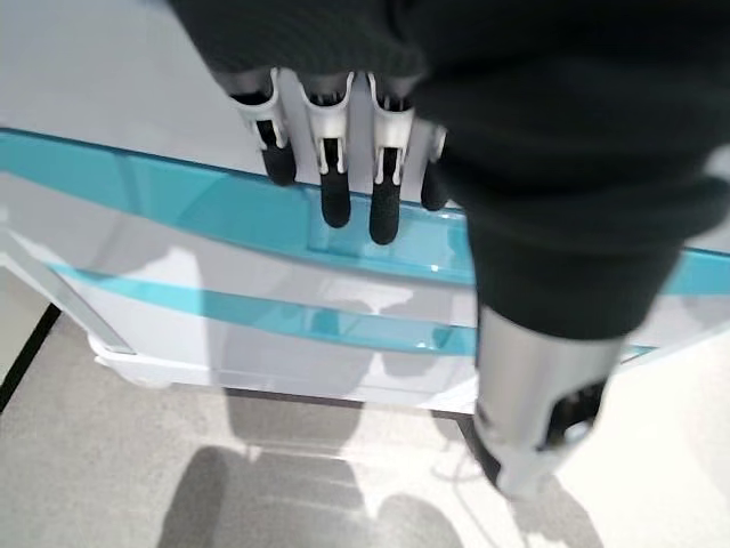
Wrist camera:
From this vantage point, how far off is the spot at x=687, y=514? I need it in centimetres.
52 cm
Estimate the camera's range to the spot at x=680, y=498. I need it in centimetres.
54 cm
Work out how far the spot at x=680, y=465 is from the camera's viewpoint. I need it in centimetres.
57 cm
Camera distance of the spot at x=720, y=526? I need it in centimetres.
52 cm
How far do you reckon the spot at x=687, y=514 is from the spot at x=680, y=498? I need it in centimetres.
2 cm
